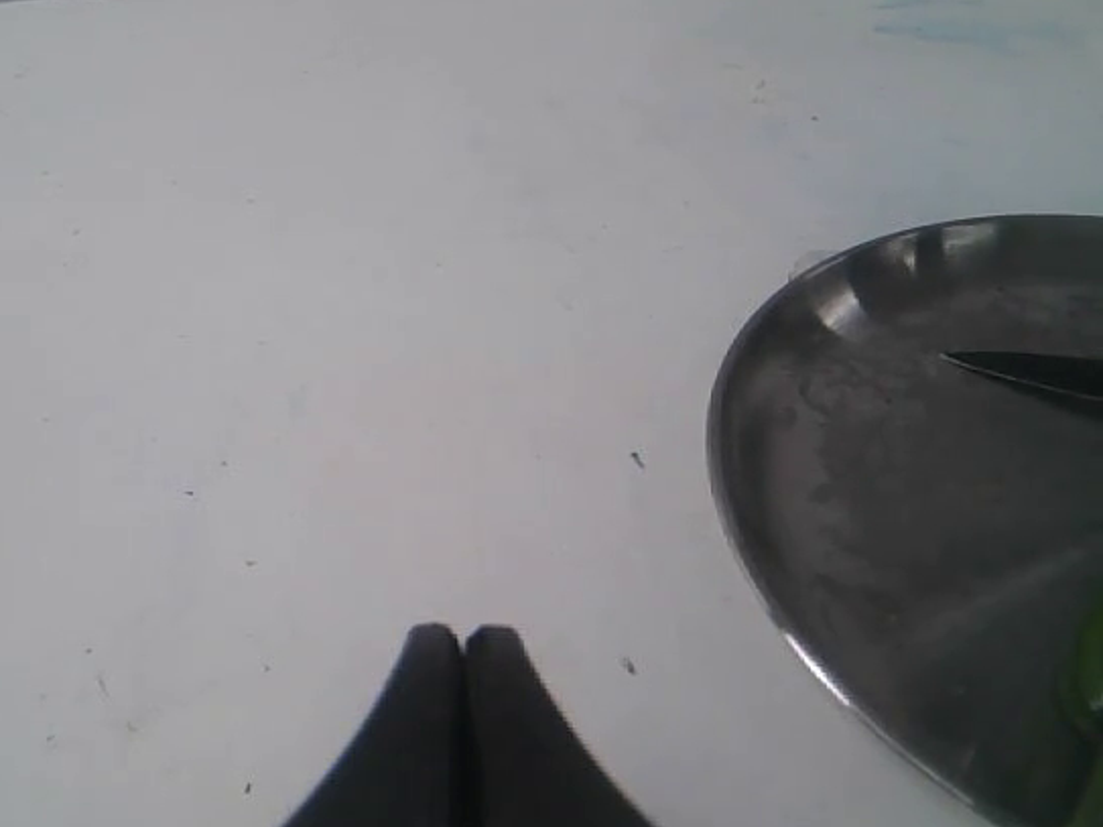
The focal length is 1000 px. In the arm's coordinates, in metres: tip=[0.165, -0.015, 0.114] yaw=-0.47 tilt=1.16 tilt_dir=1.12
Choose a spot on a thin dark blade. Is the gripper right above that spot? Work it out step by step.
Thin dark blade: at (1073, 376)
Spot straight below the gripper: below the image
Error right in the image ≈ 0.193 m
Error up in the image ≈ 0.180 m
Image right, in the arm's axes = (cos(yaw), sin(yaw)) = (cos(-0.47), sin(-0.47)) = (0.892, -0.453)
Image up, in the arm's axes = (-sin(yaw), cos(yaw)) = (0.453, 0.892)
Move = error right × image right + error up × image up = 0.193 × (0.892, -0.453) + 0.180 × (0.453, 0.892) = (0.254, 0.073) m
Target = tip + move = (0.165, -0.015) + (0.254, 0.073) = (0.419, 0.058) m
Distance to move = √(0.254² + 0.073²) = 0.264 m
Lined up (within 0.02 m)? 0.264 ≥ 0.02, so no
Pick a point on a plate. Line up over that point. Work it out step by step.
Plate: at (911, 502)
Spot straight below the gripper: below the image
Error right in the image ≈ 0.126 m
Error up in the image ≈ 0.129 m
Image right, in the arm's axes = (cos(yaw), sin(yaw)) = (cos(-0.47), sin(-0.47)) = (0.892, -0.453)
Image up, in the arm's axes = (-sin(yaw), cos(yaw)) = (0.453, 0.892)
Move = error right × image right + error up × image up = 0.126 × (0.892, -0.453) + 0.129 × (0.453, 0.892) = (0.171, 0.058) m
Target = tip + move = (0.165, -0.015) + (0.171, 0.058) = (0.336, 0.043) m
Distance to move = √(0.171² + 0.058²) = 0.181 m
Lined up before moving (within 0.02 m)? 0.181 ≥ 0.02, so no
